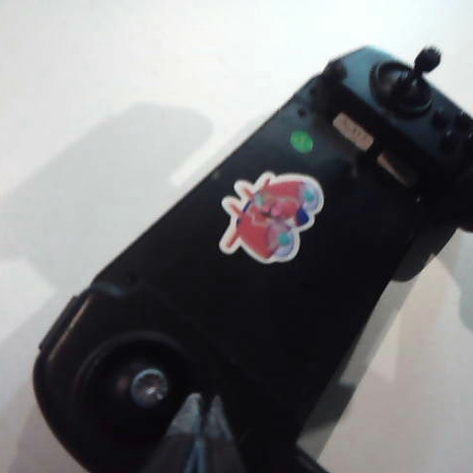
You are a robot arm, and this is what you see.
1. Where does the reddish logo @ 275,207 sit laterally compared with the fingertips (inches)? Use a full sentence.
In the left-right direction, the reddish logo @ 275,207 is displaced from the claw by 0.7 inches to the right.
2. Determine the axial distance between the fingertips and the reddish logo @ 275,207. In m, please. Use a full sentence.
Moving straight along its axis, the tool tip reaches the level of the reddish logo @ 275,207 after 0.092 metres.
